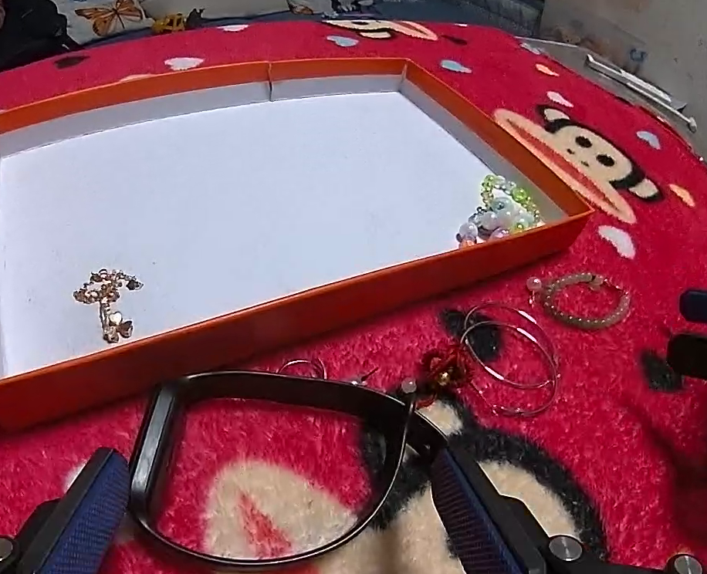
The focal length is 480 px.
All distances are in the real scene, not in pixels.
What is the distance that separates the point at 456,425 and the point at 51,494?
0.145 m

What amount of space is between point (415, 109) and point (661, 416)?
0.266 m

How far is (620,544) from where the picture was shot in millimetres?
145

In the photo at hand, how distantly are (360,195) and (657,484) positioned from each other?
0.205 m

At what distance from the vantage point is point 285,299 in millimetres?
154

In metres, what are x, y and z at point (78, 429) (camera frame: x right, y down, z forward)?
(-0.093, 0.048, 0.137)

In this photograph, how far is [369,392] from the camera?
154 mm

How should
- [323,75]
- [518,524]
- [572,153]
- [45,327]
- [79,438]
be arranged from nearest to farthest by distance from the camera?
[518,524], [79,438], [45,327], [323,75], [572,153]

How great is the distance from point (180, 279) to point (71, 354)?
5.6 centimetres

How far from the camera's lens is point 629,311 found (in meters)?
0.243

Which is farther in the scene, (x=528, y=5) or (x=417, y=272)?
(x=528, y=5)

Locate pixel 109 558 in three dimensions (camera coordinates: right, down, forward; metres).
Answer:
(-0.071, 0.082, 0.112)

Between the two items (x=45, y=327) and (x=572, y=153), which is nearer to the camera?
(x=45, y=327)

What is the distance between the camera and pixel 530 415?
0.179 meters

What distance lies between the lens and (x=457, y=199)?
0.268 meters

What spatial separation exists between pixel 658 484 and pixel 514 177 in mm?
200

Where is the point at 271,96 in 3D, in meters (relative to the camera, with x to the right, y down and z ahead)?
(-0.052, -0.130, 0.302)

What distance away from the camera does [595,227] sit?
0.295 meters

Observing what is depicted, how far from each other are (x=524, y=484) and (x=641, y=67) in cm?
205.2

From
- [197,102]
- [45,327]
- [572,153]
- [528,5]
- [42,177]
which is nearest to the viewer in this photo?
[45,327]

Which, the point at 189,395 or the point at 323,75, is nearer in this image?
the point at 189,395

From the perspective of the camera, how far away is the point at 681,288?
10.71 inches

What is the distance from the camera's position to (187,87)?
267mm
